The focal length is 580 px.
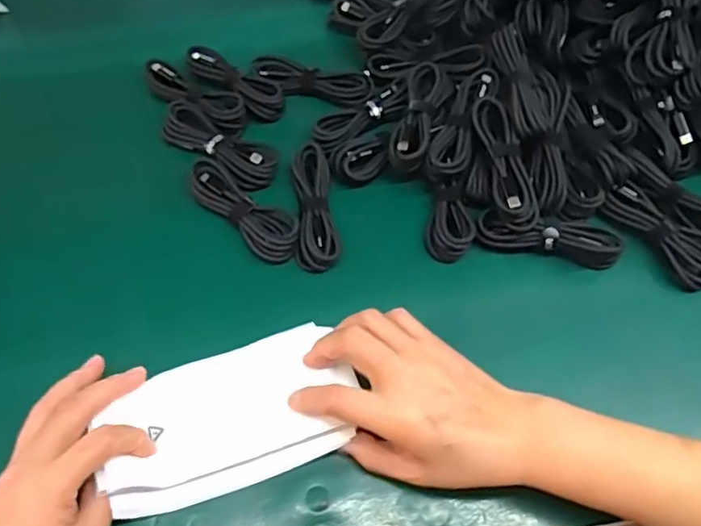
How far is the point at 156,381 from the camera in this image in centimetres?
37.4

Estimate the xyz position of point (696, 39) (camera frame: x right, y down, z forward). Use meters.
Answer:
(0.282, -0.182, 0.486)

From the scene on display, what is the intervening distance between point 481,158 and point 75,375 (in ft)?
1.123

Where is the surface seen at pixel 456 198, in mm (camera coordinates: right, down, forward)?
(85, -53, 470)

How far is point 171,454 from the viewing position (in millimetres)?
359

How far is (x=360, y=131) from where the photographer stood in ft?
1.632

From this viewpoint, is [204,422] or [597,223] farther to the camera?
[597,223]

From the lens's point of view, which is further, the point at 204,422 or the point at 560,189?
the point at 560,189

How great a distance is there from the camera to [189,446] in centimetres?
36.4

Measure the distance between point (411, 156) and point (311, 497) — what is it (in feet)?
0.862

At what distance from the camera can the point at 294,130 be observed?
51.5cm

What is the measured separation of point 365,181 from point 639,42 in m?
0.256

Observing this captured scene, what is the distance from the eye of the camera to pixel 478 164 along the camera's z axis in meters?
0.474

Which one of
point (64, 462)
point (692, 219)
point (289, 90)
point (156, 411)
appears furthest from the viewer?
point (289, 90)

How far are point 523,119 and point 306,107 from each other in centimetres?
19.0

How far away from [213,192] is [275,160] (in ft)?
0.205

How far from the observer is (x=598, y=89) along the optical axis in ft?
1.692

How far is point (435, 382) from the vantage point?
33.7 centimetres

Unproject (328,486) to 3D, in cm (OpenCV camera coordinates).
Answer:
(-1.4, 14.4, 36.8)

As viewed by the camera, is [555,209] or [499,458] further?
[555,209]

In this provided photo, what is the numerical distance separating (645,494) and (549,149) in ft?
0.867

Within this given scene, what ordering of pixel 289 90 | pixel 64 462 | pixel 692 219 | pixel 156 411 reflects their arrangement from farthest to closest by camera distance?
pixel 289 90 > pixel 692 219 > pixel 156 411 > pixel 64 462

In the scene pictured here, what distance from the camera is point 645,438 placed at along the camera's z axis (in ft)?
1.112
